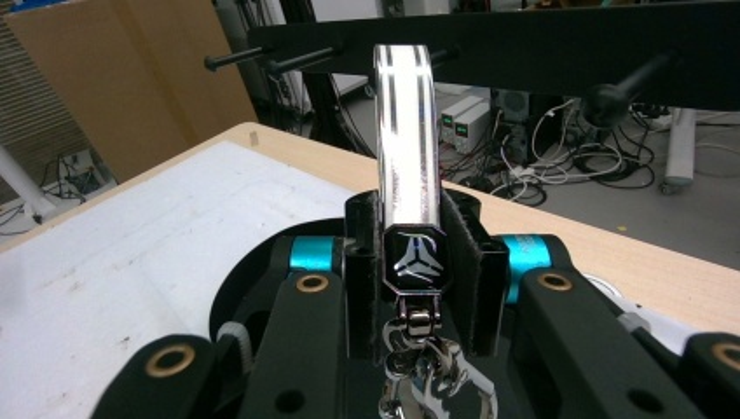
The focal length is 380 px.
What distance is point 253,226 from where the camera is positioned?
0.41m

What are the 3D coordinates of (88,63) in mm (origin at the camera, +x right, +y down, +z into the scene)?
(-1163, -599, 1554)

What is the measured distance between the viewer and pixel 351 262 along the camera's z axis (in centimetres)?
7.7

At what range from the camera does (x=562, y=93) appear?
119mm

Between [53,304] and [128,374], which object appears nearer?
[128,374]

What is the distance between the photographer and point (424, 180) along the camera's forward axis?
9.5cm

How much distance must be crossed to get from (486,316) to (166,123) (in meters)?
2.05

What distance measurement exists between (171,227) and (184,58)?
64.76 inches

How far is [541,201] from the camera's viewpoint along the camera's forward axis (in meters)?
1.41

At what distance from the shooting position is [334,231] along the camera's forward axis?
334mm

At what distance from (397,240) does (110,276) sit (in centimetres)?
40.6

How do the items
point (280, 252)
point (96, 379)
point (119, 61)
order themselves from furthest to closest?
1. point (119, 61)
2. point (96, 379)
3. point (280, 252)

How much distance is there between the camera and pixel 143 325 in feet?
1.05

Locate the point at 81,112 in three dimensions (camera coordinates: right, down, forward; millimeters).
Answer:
(-1237, -413, 1612)

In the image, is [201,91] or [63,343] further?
[201,91]

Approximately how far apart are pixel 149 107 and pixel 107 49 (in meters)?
0.27

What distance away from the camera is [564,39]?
0.365 ft
